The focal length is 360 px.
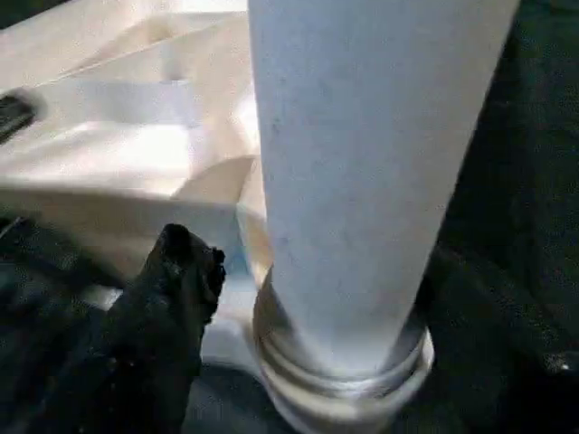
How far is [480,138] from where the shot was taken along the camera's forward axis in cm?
27.9

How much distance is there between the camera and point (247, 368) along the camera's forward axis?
159 mm

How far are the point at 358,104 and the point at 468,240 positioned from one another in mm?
180

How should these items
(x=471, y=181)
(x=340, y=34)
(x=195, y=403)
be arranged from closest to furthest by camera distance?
(x=340, y=34) → (x=195, y=403) → (x=471, y=181)

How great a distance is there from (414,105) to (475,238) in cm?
18.0

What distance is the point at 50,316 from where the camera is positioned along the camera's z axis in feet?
0.606

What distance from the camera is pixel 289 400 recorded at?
9.9 centimetres

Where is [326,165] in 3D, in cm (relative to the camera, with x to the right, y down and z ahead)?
(0.6, -0.9, 6.1)

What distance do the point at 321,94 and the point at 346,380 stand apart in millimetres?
78

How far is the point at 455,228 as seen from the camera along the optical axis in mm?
212

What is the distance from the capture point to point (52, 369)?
0.167 meters

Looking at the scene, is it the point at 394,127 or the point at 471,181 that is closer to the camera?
the point at 394,127

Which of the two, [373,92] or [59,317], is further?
[59,317]

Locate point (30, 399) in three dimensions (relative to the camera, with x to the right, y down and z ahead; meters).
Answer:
(-0.116, 0.081, 0.157)

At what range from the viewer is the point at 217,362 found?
0.162 m

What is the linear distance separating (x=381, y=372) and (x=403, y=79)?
0.254ft

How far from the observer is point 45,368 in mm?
167

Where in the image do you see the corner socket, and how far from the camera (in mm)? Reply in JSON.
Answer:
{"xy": [340, 376], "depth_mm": 98}
